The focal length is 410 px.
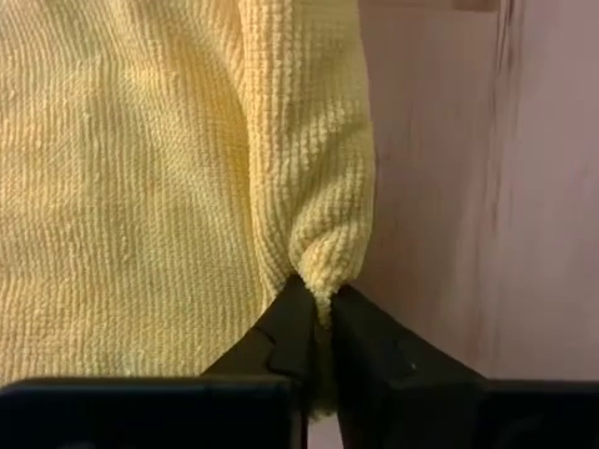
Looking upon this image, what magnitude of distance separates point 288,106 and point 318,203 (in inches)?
0.98

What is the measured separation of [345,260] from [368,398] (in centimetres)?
3.6

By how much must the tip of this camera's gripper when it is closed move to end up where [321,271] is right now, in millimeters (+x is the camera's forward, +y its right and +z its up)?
(-14, -2, 9)

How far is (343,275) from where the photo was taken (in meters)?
0.096

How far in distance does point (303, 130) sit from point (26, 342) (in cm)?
8.9

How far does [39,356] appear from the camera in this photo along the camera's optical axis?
10.1 cm

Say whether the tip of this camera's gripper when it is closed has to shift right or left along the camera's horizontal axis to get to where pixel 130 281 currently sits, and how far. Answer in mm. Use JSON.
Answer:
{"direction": "left", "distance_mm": 51}

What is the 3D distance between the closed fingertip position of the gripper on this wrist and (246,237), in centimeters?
2.7

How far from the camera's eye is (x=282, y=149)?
0.099m

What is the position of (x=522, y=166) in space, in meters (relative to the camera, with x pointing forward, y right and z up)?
(0.106, 0.058, 0.015)

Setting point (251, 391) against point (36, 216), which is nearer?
point (251, 391)

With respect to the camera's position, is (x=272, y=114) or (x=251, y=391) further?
(x=272, y=114)

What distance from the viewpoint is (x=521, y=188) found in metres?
0.106

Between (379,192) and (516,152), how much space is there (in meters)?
0.036

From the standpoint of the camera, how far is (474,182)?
0.348 feet

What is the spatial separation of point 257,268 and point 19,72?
85 mm

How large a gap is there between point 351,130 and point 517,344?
0.070 metres

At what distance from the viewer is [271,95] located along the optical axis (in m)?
0.099

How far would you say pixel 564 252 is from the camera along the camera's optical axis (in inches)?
4.15

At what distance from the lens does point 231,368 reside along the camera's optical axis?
0.060 meters

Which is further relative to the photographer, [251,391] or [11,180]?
[11,180]

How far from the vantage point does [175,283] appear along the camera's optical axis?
10.5 cm

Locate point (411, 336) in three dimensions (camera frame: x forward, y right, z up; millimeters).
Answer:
(73, 20, -20)

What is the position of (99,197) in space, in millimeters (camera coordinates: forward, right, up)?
(106, -53, 7)
